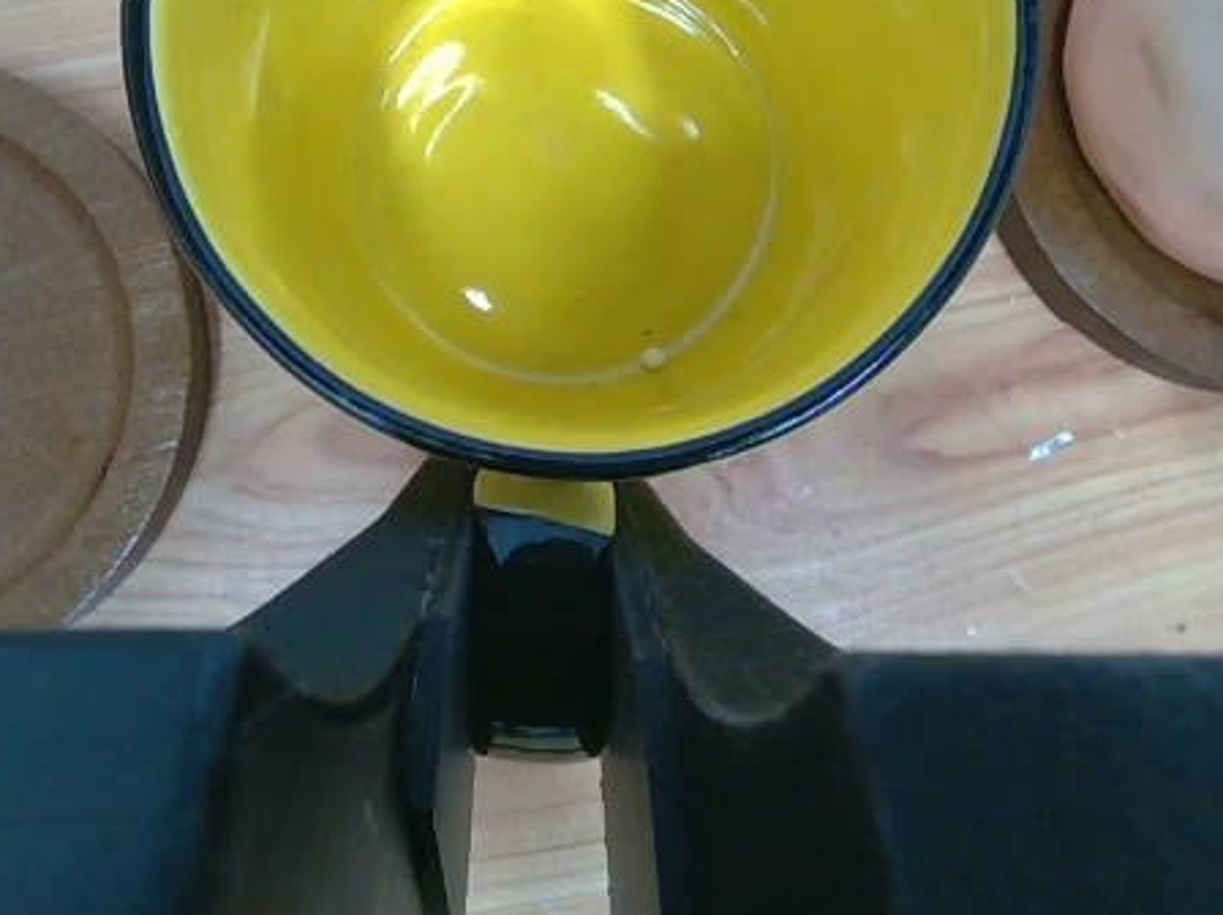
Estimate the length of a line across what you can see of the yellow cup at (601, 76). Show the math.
Physical span ≈ 8.5 cm
Edges: (126, 76), (1033, 76)
Span in pixels = 1033 − 126 = 907 px
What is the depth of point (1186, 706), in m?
0.03
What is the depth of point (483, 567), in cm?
11.0
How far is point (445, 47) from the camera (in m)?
0.14
